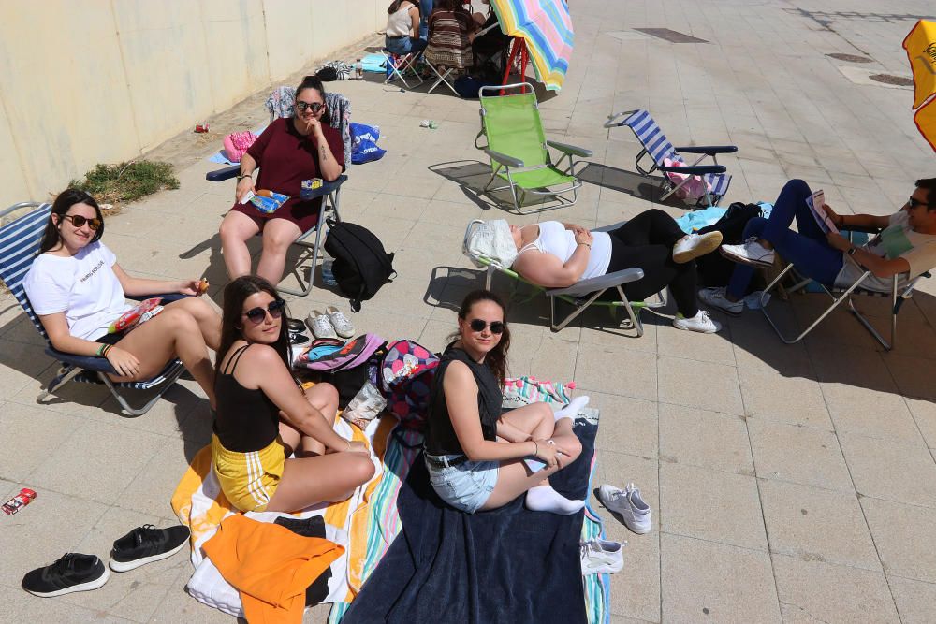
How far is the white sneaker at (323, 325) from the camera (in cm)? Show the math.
Opposite edges: (309, 312), (337, 337)
Real size parallel to the image plane ≈ 26.9 cm
Size in pixels = sqrt((337 - 309)^2 + (337 - 312)^2) = 38 px
Focal length ≈ 640 px
Depth = focal length * real size / size in pixels = 640 * 26.9 / 38 = 453.1 cm
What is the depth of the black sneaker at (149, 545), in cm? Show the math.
Opposite edges: (109, 557), (189, 529)
Real size parallel to the image plane ≈ 39.3 cm
Size in pixels = sqrt((189 - 109)^2 + (557 - 529)^2) = 85 px
Depth = focal length * real size / size in pixels = 640 * 39.3 / 85 = 295.9 cm
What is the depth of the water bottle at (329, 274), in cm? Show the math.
Opposite edges: (326, 257), (330, 287)
Real size parallel to the image plane ≈ 24.2 cm
Size in pixels = sqrt((330 - 326)^2 + (287 - 257)^2) = 30 px
Depth = focal length * real size / size in pixels = 640 * 24.2 / 30 = 516.3 cm
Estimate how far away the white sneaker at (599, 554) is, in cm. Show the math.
Opposite edges: (580, 556), (623, 556)
Real size parallel to the image plane ≈ 20.5 cm
Size in pixels = 623 - 580 = 43 px
Depth = focal length * real size / size in pixels = 640 * 20.5 / 43 = 305.1 cm
